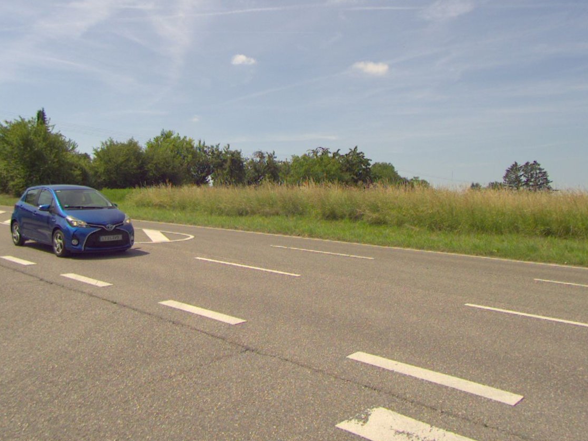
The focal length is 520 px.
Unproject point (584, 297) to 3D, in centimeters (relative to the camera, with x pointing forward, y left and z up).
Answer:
(783, -393, -100)

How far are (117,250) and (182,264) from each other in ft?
8.69

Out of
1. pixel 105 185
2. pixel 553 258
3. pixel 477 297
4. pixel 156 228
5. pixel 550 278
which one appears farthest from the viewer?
pixel 105 185

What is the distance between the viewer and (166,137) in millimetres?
50192

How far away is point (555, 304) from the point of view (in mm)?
7369

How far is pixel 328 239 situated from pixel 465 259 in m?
4.41

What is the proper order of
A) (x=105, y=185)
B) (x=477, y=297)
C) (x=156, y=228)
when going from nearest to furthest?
(x=477, y=297) → (x=156, y=228) → (x=105, y=185)

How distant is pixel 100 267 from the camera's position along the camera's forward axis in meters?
9.12

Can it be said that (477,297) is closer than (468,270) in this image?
Yes

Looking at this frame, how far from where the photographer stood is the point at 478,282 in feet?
28.9

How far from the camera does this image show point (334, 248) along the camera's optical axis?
1231cm

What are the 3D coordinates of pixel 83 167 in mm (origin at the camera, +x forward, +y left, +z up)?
(40341, 17072, 4119)

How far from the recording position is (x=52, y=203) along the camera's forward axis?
1150 centimetres

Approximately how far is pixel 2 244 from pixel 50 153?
2585 cm

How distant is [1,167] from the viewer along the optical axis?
1521 inches

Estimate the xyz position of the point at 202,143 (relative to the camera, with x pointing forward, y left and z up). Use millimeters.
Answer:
(55542, 10003, 8056)

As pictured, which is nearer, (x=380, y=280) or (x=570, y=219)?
(x=380, y=280)

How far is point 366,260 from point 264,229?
7.62 metres

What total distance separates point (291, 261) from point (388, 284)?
2.43 m

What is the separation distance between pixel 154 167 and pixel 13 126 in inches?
482

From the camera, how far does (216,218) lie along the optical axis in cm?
2004

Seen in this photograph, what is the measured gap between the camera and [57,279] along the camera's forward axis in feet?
25.8

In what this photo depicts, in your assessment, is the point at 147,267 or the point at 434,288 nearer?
the point at 434,288
